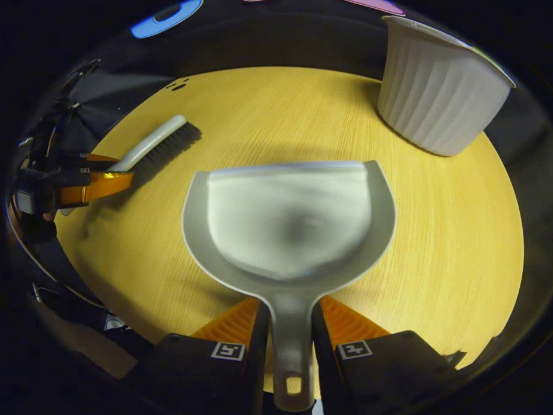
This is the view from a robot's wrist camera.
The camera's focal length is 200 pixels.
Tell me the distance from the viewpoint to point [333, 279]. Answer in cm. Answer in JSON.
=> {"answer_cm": 13.9}
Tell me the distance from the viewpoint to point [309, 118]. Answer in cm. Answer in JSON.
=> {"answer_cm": 25.5}
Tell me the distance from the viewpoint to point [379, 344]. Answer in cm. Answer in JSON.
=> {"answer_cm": 5.5}
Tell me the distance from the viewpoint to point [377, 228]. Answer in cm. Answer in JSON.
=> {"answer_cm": 15.3}
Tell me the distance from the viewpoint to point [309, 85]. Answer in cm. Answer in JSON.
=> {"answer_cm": 30.5}
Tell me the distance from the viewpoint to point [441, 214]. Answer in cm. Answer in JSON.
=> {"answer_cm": 17.0}
